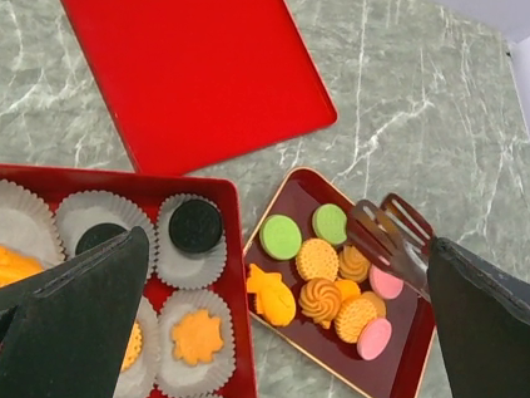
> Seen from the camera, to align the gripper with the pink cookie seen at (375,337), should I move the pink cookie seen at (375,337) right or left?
Left.
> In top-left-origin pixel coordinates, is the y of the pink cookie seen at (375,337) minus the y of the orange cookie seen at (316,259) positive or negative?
Positive.
